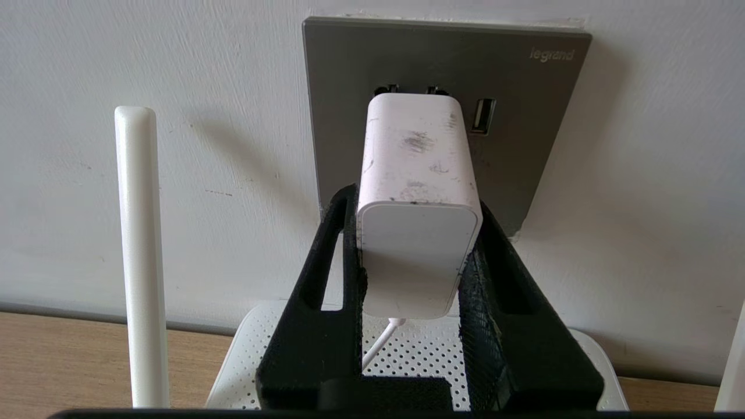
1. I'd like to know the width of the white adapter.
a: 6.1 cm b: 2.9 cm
b
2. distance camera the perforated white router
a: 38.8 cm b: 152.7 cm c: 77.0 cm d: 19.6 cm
d
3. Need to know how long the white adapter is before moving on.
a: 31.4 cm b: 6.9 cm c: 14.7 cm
b
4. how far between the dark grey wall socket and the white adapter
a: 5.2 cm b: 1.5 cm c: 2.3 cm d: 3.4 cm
a
